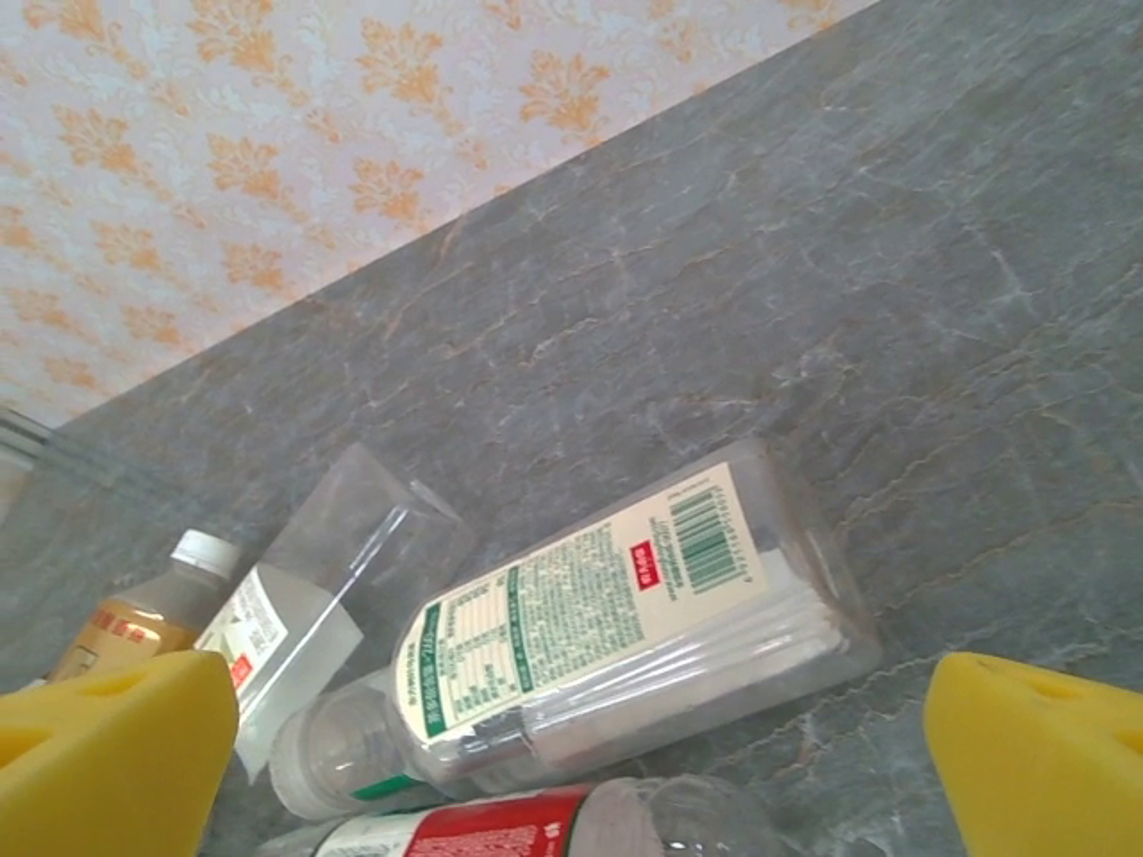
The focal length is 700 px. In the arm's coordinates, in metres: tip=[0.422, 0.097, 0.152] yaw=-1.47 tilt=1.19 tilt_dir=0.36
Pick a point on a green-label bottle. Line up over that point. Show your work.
Green-label bottle: at (608, 643)
Spot straight below the gripper: (857, 819)
Gap right in the image: about -0.035 m
Gap up in the image: about 0.034 m
Image right, in the arm's axes = (cos(yaw), sin(yaw)) = (cos(-1.47), sin(-1.47)) = (0.101, -0.995)
Image up, in the arm's axes = (-sin(yaw), cos(yaw)) = (0.995, 0.101)
Move = gap right * image right + gap up * image up = -0.035 * (0.101, -0.995) + 0.034 * (0.995, 0.101) = (0.030, 0.038) m
Target = tip + move = (0.422, 0.097) + (0.030, 0.038) = (0.452, 0.135) m
Distance to move = sqrt(0.030^2 + 0.038^2) = 0.048 m
Lined up before moving (within 0.02 m)? 0.048 >= 0.02, so no
